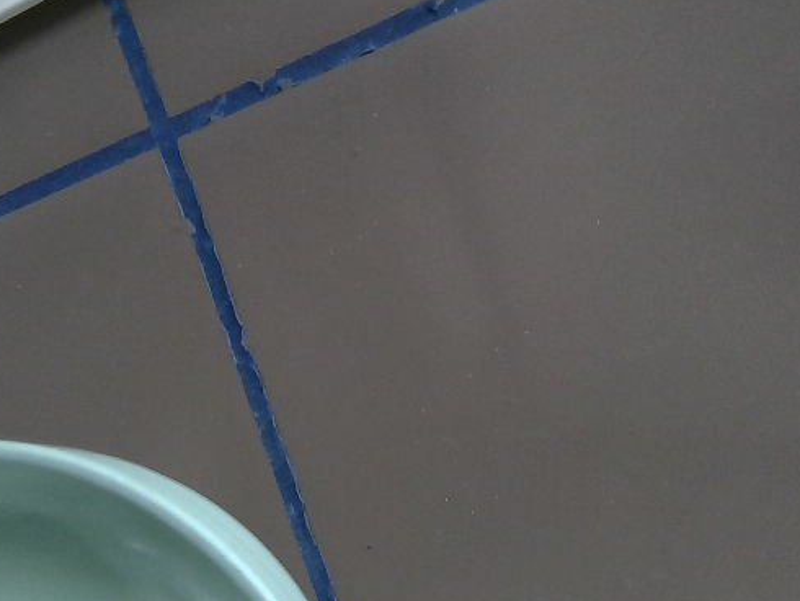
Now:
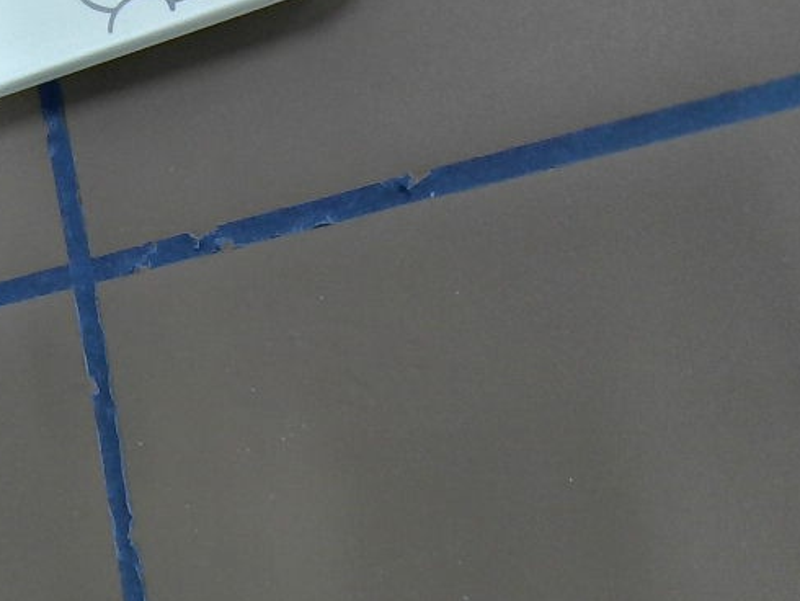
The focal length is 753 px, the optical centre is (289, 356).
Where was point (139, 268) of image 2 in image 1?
[213, 118]
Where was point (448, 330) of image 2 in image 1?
[483, 121]
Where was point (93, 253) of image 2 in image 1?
[171, 113]
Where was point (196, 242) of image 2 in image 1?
[260, 87]
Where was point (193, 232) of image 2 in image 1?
[256, 79]
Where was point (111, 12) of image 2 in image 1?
out of view
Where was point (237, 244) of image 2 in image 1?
[295, 82]
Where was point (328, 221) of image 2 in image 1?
[371, 48]
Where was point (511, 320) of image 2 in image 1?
[534, 103]
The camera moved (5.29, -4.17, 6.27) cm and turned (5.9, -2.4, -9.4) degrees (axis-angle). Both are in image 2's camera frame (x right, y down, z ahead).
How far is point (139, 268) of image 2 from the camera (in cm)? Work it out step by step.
In image 1: (213, 118)
Lens distortion: small
Corrected for the turn = (213, 118) rotated by (-5.9, 2.4, 9.4) degrees = (279, 195)
Shift in x = 279 - 139 = 140 px
Pixels from centre = 279 - 289 = -10 px
Depth = (focal length * move right - pixels from centre * move ahead) / shift = (753 * 5.29 - (-10) * 6.27) / 140 = (3983.37 - (-62.7)) / 140 = 4046.07 / 140 = 28.9 cm
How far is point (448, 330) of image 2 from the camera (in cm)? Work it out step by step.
In image 1: (483, 121)
Lens distortion: small
Corrected for the turn = (483, 121) rotated by (-5.9, 2.4, 9.4) degrees = (541, 238)
Shift in x = 541 - 448 = 93 px
Pixels from centre = 541 - 289 = 252 px
Depth = (focal length * move right - pixels from centre * move ahead) / shift = (753 * 5.29 - 252 * 6.27) / 93 = (3983.37 - 1580.04) / 93 = 2403.33 / 93 = 25.8 cm
